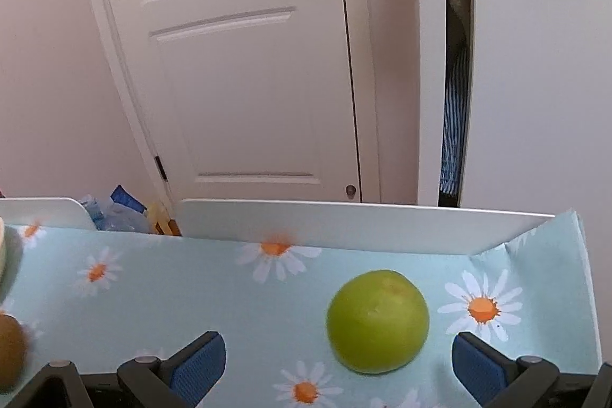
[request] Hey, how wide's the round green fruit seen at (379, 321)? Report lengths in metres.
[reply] 0.055 m
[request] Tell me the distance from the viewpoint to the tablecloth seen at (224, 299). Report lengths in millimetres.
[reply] 257 mm
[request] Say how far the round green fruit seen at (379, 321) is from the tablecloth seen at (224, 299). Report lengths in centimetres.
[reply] 11.8 cm
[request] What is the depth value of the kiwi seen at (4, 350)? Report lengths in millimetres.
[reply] 200 mm
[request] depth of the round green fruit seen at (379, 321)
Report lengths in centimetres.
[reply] 18.6 cm
